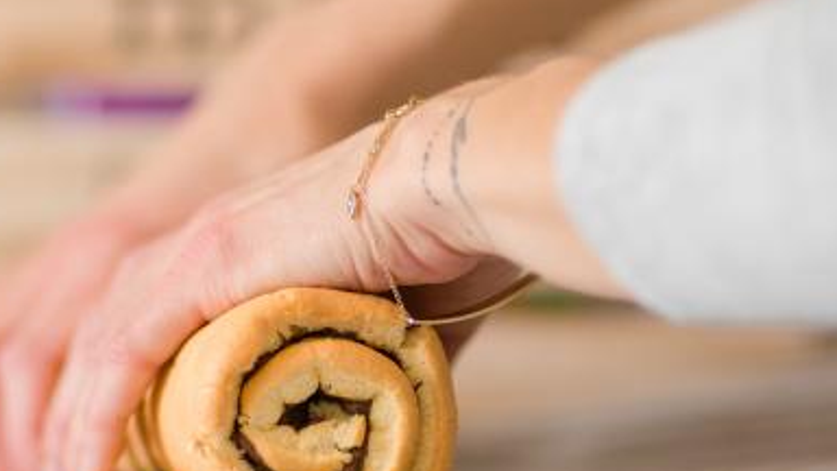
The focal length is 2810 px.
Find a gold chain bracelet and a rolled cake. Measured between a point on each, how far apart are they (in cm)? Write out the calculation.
Gold chain bracelet: pixel (378, 247), depth ≈ 82.3 cm
Rolled cake: pixel (290, 419), depth ≈ 82.7 cm
Gap across the image ≈ 5.7 cm
Depth gap = 82.7 - 82.3 = 0.4 cm
Straight-line distance = √(gap across the image² + depth gap²) = √(5.7² + 0.4²) = 5.7 cm
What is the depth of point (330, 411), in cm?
82.6
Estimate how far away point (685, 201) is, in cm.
73.3
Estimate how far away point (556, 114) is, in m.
0.77
